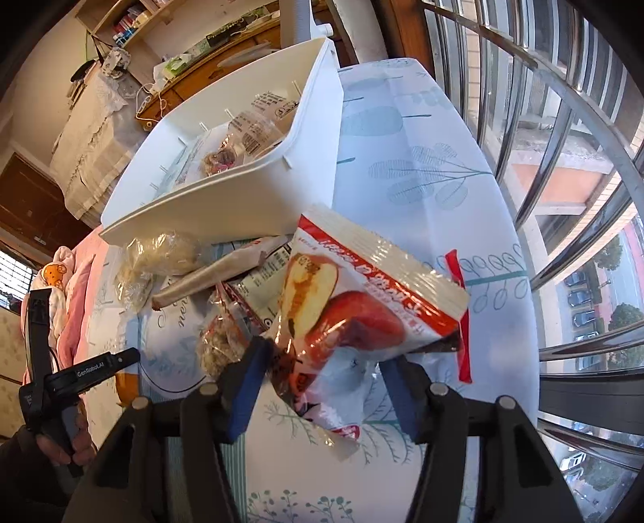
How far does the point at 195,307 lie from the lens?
0.221 m

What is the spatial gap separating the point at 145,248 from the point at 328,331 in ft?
0.670

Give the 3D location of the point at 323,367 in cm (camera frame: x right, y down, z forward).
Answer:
(0.0, 3.4, 9.1)

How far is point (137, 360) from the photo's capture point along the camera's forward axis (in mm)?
222

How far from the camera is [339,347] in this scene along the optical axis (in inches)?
3.53

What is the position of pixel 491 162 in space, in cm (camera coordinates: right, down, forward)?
(43.7, -30.1, 48.1)

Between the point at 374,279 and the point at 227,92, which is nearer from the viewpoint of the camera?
the point at 374,279

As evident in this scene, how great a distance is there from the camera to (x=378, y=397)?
0.462ft

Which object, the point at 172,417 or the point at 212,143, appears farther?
the point at 212,143

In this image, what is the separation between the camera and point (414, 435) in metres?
0.065

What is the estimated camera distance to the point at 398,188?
0.186 metres

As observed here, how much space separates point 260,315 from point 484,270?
0.500 feet

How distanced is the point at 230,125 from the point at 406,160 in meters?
0.221

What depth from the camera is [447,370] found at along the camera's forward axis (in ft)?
0.432

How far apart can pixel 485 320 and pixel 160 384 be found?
0.303m

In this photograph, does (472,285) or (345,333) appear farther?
(472,285)

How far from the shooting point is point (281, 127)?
0.219 metres
